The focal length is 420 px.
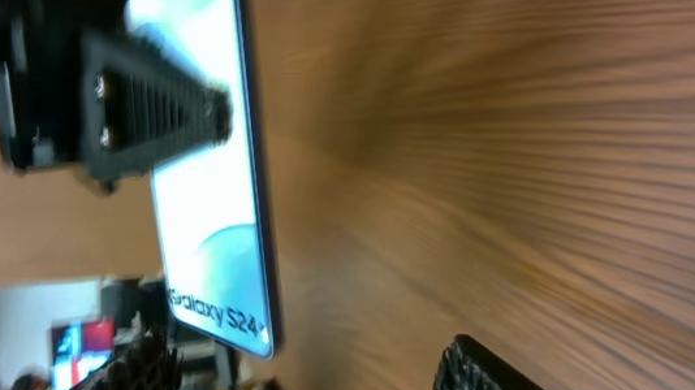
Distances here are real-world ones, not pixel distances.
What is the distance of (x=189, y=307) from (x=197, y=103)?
0.10 m

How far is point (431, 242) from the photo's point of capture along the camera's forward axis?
0.34 m

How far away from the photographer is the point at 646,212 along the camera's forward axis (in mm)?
215

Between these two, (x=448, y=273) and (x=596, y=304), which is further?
(x=448, y=273)

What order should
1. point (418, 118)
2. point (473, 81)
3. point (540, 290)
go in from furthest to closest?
point (418, 118) → point (473, 81) → point (540, 290)

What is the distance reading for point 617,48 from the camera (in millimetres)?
226

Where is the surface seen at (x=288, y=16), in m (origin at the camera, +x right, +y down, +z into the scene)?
(-0.082, -0.246, 0.577)

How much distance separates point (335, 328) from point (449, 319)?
0.597 ft

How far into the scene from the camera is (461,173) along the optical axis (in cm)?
31.4

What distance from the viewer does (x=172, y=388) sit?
0.09 metres

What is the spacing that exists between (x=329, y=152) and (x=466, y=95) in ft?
0.65

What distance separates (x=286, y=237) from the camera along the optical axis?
58.5 cm

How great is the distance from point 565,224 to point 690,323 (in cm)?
7.1

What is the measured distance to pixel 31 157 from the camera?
175 millimetres

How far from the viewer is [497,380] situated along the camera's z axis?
2.86 inches

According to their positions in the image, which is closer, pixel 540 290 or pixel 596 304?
pixel 596 304

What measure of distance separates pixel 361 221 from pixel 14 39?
1.040 ft

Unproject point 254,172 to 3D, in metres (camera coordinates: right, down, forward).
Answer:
(-0.034, -0.008, 0.154)

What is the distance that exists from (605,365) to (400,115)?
234 millimetres

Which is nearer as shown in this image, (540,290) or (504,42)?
(540,290)

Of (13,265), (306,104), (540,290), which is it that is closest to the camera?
(540,290)

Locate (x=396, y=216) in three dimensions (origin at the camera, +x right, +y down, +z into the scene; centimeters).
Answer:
(4.3, 1.9, 37.8)

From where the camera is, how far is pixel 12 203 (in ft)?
2.55
